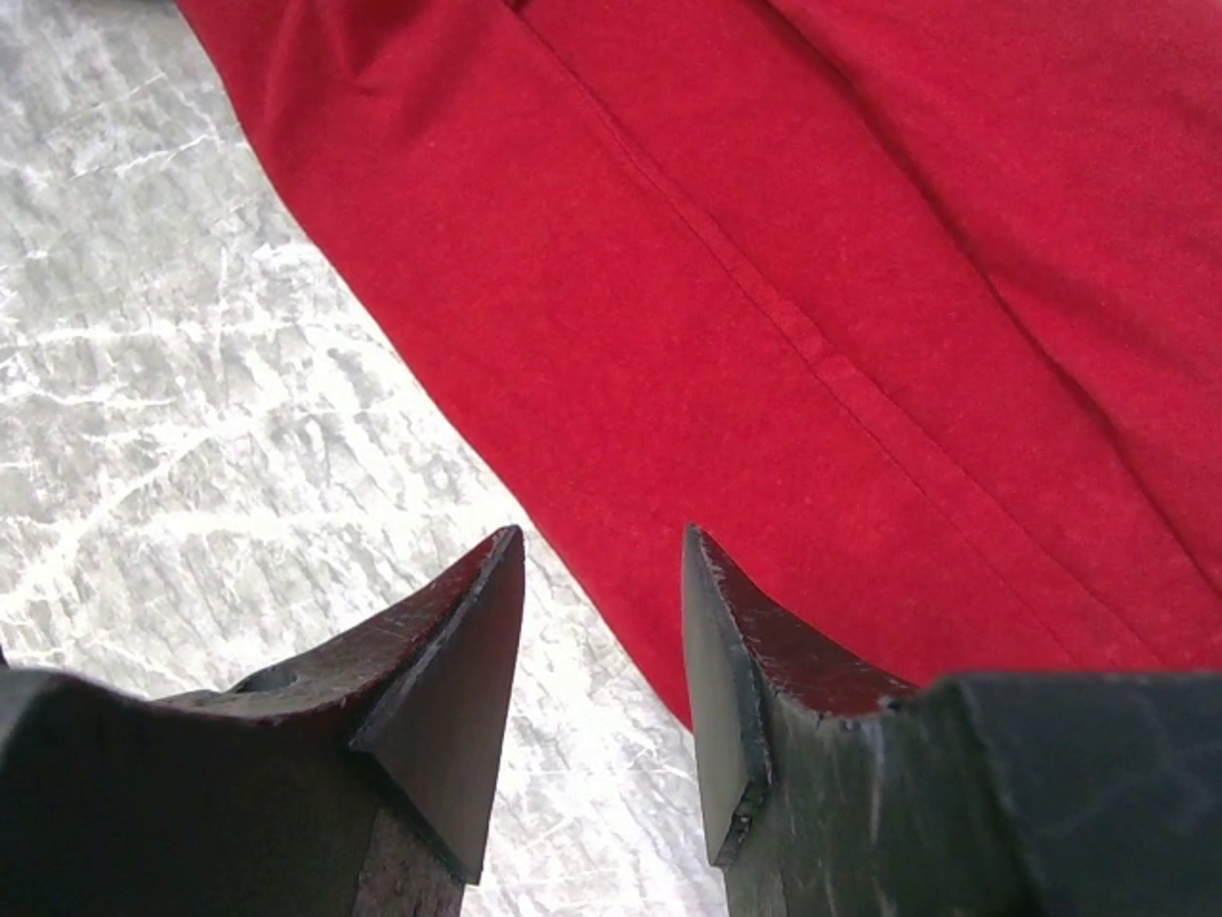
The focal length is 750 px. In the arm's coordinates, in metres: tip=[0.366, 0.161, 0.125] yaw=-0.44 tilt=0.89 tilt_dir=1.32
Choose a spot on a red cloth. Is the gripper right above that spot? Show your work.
Red cloth: pixel (837, 285)
Spot straight below the gripper: (684, 506)
Offset right in the image ≈ 0.050 m
Offset up in the image ≈ 0.072 m
Image right, in the arm's axes = (cos(yaw), sin(yaw)) = (cos(-0.44), sin(-0.44)) = (0.905, -0.426)
Image up, in the arm's axes = (-sin(yaw), cos(yaw)) = (0.426, 0.905)
Move = offset right × image right + offset up × image up = 0.050 × (0.905, -0.426) + 0.072 × (0.426, 0.905) = (0.076, 0.044) m
New position = tip + move = (0.366, 0.161) + (0.076, 0.044) = (0.442, 0.205) m
Length of the move = √(0.076² + 0.044²) = 0.088 m
Lined up (within 0.02 m)? 0.088 ≥ 0.02, so no
